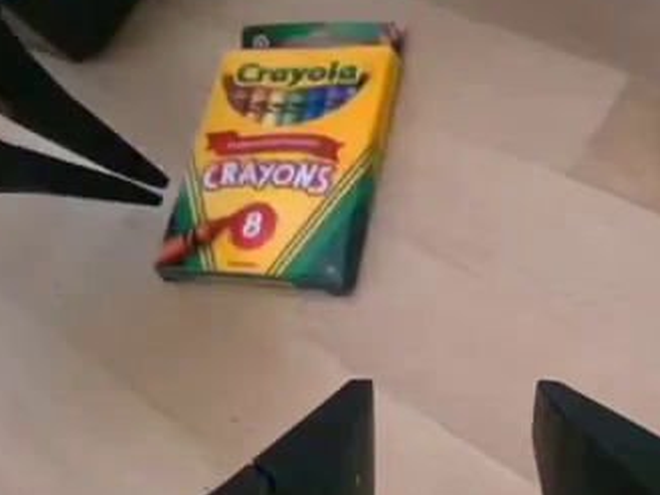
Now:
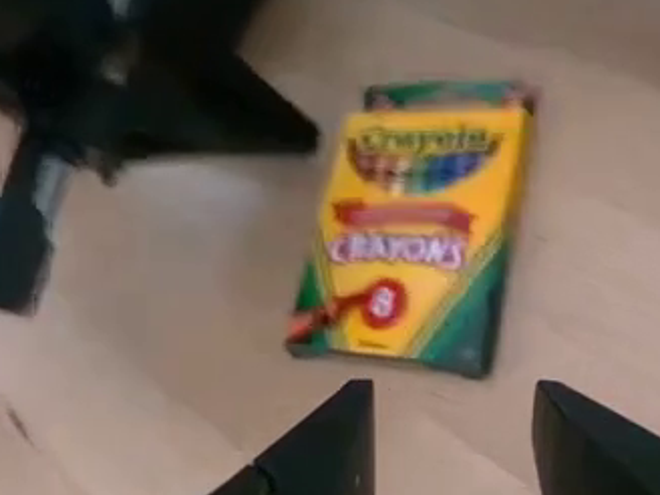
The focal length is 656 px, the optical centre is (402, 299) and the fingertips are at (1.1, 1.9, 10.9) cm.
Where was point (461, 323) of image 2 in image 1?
[325, 242]
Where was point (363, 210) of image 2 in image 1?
[236, 140]
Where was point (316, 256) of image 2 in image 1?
[189, 183]
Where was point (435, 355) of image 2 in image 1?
[300, 272]
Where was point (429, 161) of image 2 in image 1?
[301, 95]
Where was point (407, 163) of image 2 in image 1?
[280, 96]
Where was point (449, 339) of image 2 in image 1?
[314, 256]
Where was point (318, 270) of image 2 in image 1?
[191, 196]
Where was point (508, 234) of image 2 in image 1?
[372, 161]
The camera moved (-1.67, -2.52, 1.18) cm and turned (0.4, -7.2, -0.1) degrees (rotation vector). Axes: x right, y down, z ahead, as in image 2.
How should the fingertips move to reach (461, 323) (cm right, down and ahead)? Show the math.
Match in image 1: (325, 242)
Lens distortion: small
Corrected for the turn = (325, 242) rotated by (-0.4, 7.2, 0.1) degrees = (408, 247)
Disparity in y = 247 − 323 = -76 px
Pixels from centre = 247 − 299 = -52 px
Depth = (focal length × move down − pixels from centre × move ahead) ÷ disparity = (656 × (-2.52) − (-52) × 1.18) ÷ (-76) = (-1653.12 − (-61.36)) ÷ (-76) = -1591.76 ÷ (-76) = 20.9 cm
Right of the camera = (x − centre x) × depth ÷ focal length = (461 − 402) × 20.9 ÷ 656 = 1.9 cm
Down from the camera = (y − centre y) × depth ÷ focal length = (323 − 299) × 20.9 ÷ 656 = 0.8 cm
From the fingertips = (right, down, depth) − fingertips = (1.9, 0.8, 20.9) − (1.1, 1.9, 10.9) = (0.8, -1.1, 10.0) cm
Between the fingers? no
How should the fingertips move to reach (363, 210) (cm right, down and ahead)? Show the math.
Match in image 1: (236, 140)
Lens distortion: small
Corrected for the turn = (236, 140) rotated by (-0.4, 7.2, 0.1) degrees = (322, 148)
Disparity in y = 148 − 210 = -62 px
Pixels from centre = 148 − 299 = -151 px
Depth = (focal length × move down − pixels from centre × move ahead) ÷ disparity = (656 × (-2.52) − (-151) × 1.18) ÷ (-62) = (-1653.12 − (-178.18)) ÷ (-62) = -1474.94 ÷ (-62) = 23.8 cm
Right of the camera = (x − centre x) × depth ÷ focal length = (363 − 402) × 23.8 ÷ 656 = -1.4 cm
Down from the camera = (y − centre y) × depth ÷ focal length = (210 − 299) × 23.8 ÷ 656 = -3.2 cm
From the fingertips = (right, down, depth) − fingertips = (-1.4, -3.2, 23.8) − (1.1, 1.9, 10.9) = (-2.5, -5.1, 12.9) cm
Between the fingers? no
